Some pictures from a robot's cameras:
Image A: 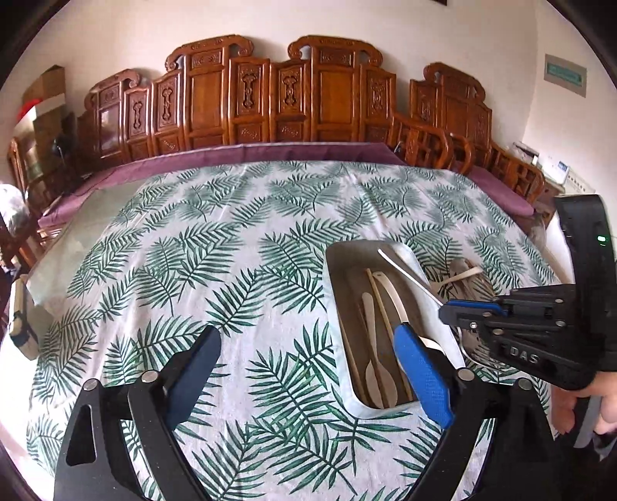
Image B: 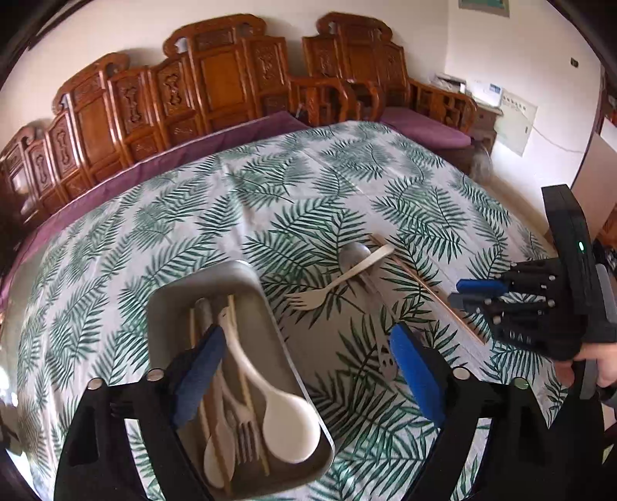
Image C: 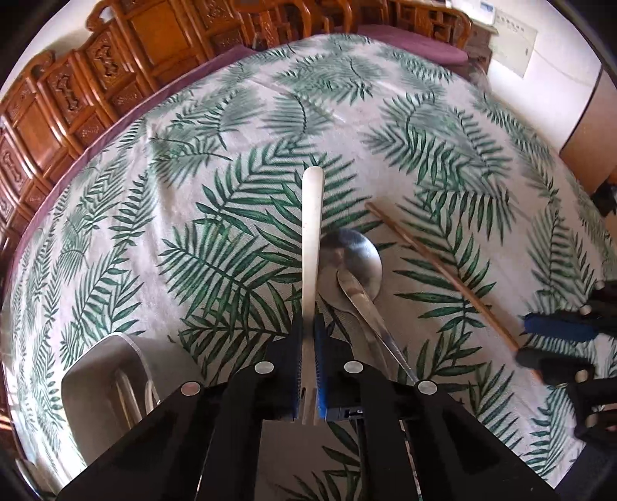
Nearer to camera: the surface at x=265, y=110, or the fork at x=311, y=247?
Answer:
The fork at x=311, y=247
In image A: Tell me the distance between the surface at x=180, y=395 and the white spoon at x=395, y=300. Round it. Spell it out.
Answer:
Twenty-six centimetres
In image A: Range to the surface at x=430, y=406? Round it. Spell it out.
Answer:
Seven centimetres
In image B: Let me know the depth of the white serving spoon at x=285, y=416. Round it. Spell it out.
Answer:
Seventeen centimetres
